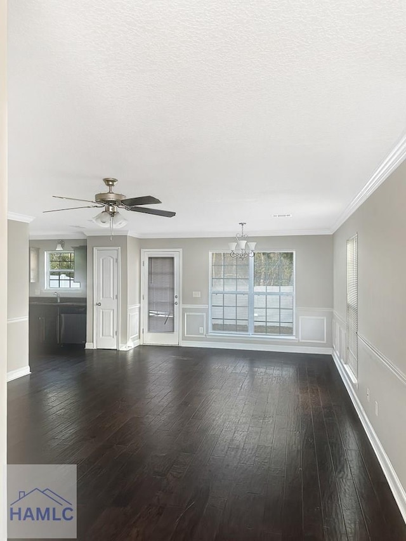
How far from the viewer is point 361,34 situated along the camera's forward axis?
140cm

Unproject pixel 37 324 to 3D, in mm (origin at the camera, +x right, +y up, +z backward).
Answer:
(-3718, -1209, -8500)

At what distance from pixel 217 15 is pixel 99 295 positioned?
734 centimetres

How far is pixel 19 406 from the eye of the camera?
4.52 metres

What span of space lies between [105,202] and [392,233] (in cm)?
242

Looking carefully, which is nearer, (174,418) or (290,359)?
(174,418)

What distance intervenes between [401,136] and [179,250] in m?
6.39

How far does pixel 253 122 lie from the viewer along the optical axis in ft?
7.33

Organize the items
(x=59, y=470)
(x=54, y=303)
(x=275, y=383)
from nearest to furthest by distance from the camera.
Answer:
(x=59, y=470) → (x=275, y=383) → (x=54, y=303)

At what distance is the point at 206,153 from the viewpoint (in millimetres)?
2812

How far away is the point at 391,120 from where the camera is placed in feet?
7.20

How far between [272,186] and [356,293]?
6.16 ft

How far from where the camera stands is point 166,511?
252 cm

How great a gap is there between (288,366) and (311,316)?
1.50 m

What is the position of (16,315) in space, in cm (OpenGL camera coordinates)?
(-290, -70, -590)

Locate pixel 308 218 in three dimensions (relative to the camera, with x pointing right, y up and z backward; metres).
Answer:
(1.69, 0.83, -6.08)

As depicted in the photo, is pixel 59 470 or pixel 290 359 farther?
pixel 290 359

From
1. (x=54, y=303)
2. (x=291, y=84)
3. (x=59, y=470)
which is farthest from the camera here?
(x=54, y=303)

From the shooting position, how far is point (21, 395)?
4.95 metres

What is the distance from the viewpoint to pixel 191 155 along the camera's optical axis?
113 inches

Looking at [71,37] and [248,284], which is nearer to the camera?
[71,37]

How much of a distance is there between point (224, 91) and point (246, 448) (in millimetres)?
3002

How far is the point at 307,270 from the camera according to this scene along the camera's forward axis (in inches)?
308
